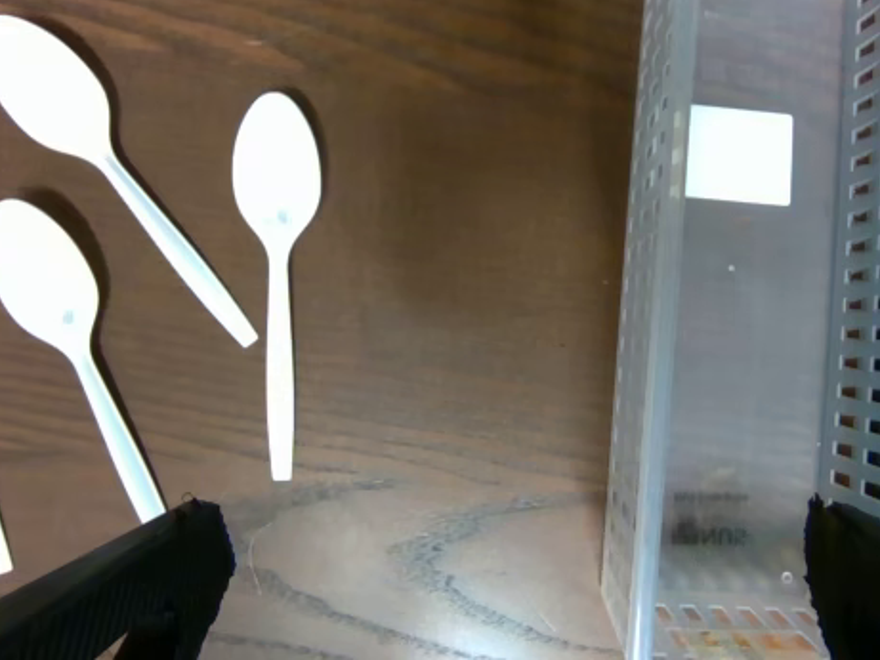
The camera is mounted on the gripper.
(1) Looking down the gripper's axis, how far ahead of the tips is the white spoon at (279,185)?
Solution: 20.3 centimetres
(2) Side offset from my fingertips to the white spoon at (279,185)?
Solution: left 10.2 centimetres
